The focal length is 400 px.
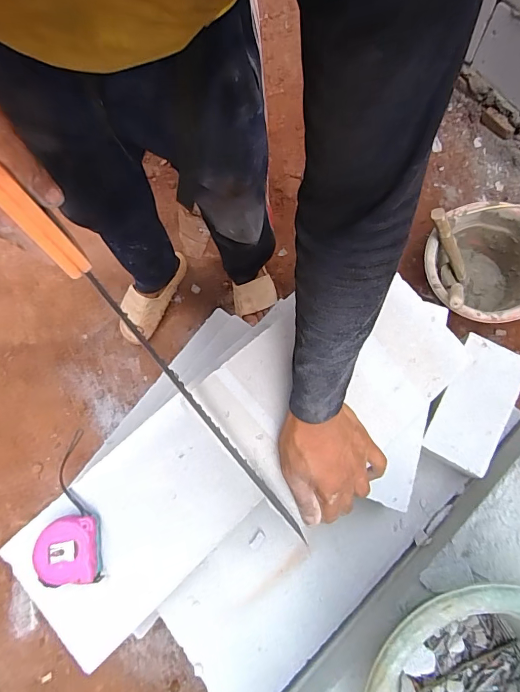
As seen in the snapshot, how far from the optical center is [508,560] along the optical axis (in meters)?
0.513

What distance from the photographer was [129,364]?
4.029 feet

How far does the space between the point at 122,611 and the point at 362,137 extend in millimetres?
649

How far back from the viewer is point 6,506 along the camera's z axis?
116.3 cm

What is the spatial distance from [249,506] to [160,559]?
137mm

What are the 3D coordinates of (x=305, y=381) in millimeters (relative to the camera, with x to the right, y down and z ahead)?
(47, 33, 407)

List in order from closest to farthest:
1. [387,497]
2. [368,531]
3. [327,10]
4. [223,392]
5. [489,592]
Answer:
[327,10], [489,592], [223,392], [387,497], [368,531]

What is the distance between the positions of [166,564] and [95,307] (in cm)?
87.4

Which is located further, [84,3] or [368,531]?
[368,531]

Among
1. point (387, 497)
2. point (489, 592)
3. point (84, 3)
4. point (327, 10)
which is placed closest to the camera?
point (327, 10)

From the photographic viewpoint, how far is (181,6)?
26.6 centimetres

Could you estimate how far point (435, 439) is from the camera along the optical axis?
0.558m

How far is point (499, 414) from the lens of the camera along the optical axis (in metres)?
0.557

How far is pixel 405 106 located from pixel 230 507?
0.561 meters

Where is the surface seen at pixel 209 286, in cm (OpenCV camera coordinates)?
(-15.1, -19.1, 123.9)

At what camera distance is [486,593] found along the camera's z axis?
374 mm

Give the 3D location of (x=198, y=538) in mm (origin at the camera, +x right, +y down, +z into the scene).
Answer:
(-83, 267, 611)

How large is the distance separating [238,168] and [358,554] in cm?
58.9

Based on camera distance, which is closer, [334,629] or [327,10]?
[327,10]

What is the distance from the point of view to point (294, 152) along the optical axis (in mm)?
1162

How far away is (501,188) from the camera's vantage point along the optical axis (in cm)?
106.3

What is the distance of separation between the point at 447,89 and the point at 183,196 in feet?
1.721

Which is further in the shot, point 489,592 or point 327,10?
point 489,592
